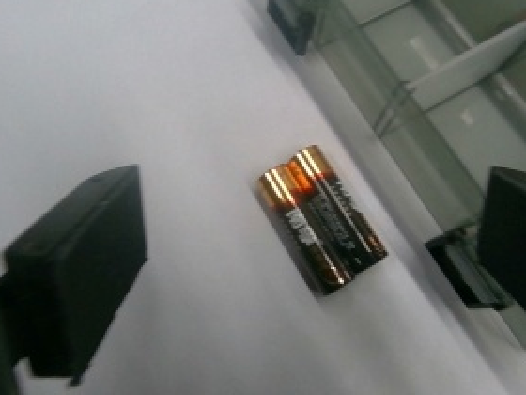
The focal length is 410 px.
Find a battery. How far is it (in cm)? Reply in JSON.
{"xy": [282, 194], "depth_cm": 15.1}
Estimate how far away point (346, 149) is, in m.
0.168
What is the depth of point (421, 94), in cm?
14.2
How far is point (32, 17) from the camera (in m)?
0.188
